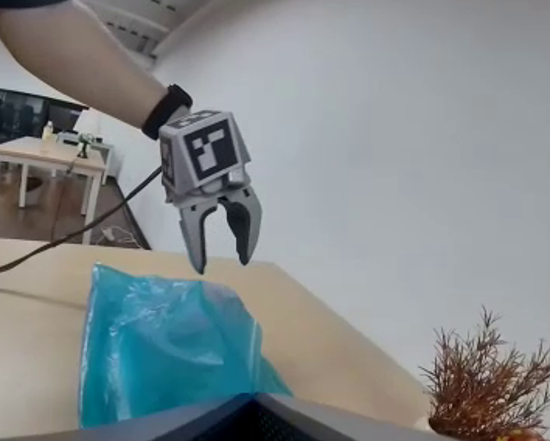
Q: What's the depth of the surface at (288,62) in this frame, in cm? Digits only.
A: 114.7
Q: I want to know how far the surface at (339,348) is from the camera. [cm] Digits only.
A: 50.4
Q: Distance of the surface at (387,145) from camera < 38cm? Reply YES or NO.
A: NO
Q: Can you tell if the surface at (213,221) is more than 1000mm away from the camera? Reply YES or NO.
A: YES
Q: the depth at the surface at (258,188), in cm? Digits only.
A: 110.2
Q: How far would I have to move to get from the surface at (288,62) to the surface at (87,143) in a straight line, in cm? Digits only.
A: 168.1
